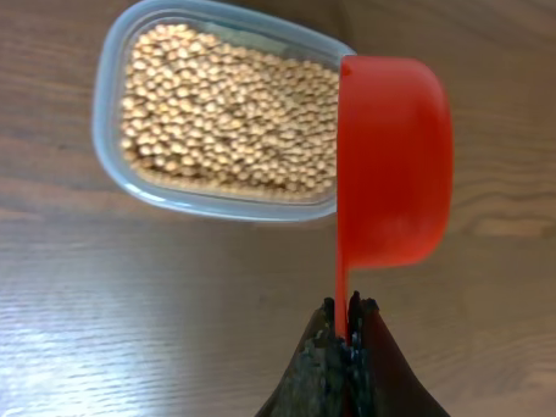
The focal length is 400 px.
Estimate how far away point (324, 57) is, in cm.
25.9
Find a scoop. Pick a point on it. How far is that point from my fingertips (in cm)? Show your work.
Where the fingertips would meet: pixel (333, 341), depth ≈ 9.5 cm
Scoop: pixel (395, 161), depth ≈ 9.3 cm
Forward = object depth − fingertip depth = 9.3 − 9.5 = -0.2 cm
Right of the fingertips ≈ 1.5 cm
Down from the fingertips ≈ -4.3 cm
Total distance = √(forward² + right² + down²) = √((-0.2)² + 1.5² + (-4.3)²) = 4.6 cm
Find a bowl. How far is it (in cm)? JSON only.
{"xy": [255, 31], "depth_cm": 23.6}
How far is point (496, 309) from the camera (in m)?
0.431
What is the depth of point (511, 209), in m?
0.427
